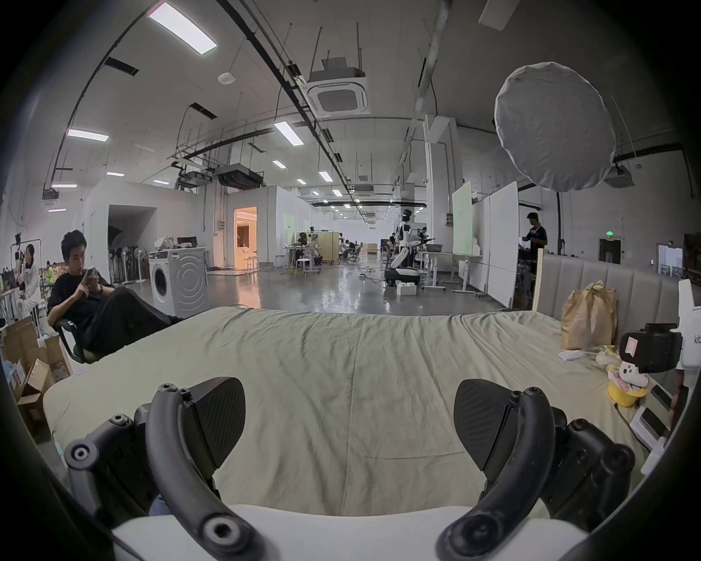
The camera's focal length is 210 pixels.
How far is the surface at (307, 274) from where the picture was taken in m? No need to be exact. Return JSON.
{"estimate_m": 5.6}
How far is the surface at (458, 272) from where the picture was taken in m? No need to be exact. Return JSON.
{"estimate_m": 4.8}
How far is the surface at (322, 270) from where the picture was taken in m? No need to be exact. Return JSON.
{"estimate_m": 6.1}
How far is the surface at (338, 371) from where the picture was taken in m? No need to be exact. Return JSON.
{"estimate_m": 0.5}
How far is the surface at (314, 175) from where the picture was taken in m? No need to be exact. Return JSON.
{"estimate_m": 7.2}
